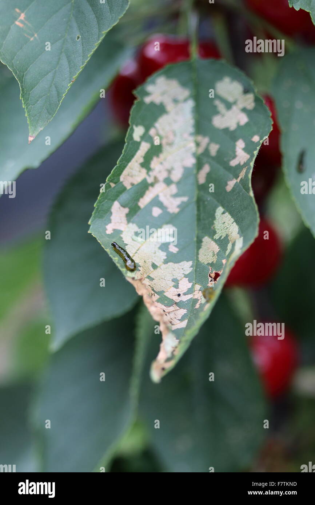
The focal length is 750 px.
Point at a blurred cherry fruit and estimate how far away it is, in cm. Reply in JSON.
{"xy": [257, 259], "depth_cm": 29.0}
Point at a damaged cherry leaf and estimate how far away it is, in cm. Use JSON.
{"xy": [183, 193], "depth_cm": 21.2}
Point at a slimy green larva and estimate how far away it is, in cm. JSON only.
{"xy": [125, 257], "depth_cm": 20.0}
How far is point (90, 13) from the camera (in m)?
0.198
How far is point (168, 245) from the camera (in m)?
0.203
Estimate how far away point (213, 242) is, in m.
0.202
